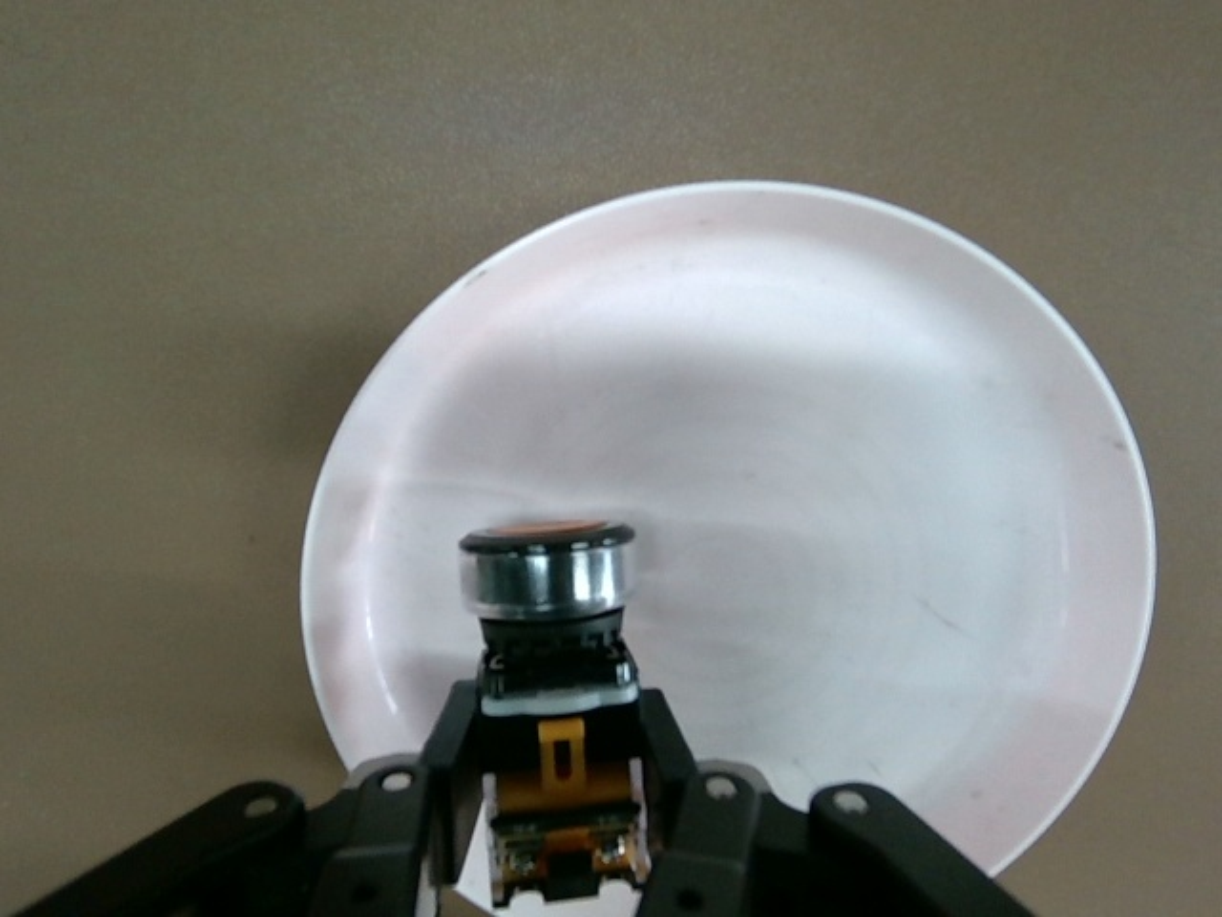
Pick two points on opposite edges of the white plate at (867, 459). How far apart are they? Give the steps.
Actual size ≈ 17.7 cm
Edge pixels: (338, 435), (1152, 571)
Size in pixels = √((1152 − 338)² + (571 − 435)²) = 825 px
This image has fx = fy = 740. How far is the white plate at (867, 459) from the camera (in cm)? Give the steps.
Distance = focal length × actual size / size in pixels = 740 × 17.7 / 825 = 15.9 cm
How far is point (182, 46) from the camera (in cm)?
15.1
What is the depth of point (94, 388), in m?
0.17
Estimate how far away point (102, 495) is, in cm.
17.3
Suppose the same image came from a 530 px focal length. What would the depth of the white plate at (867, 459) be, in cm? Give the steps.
Distance = focal length × actual size / size in pixels = 530 × 17.7 / 825 = 11.4 cm
